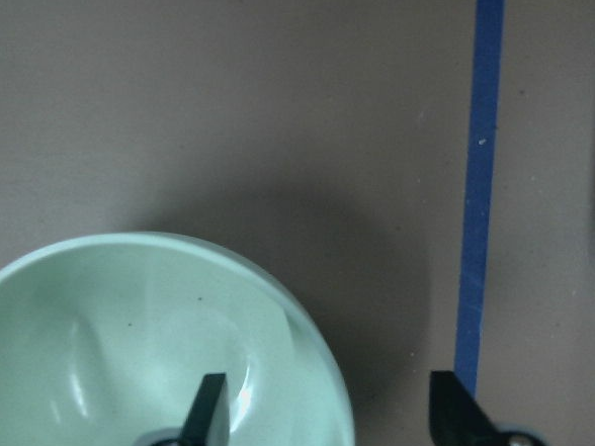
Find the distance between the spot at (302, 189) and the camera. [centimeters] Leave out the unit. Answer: 19
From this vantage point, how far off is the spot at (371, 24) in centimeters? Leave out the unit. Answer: 17
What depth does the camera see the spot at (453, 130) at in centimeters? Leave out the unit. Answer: 18
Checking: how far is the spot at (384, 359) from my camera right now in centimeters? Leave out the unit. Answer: 20
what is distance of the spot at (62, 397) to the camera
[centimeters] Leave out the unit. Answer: 19
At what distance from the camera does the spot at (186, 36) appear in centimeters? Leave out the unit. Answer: 18
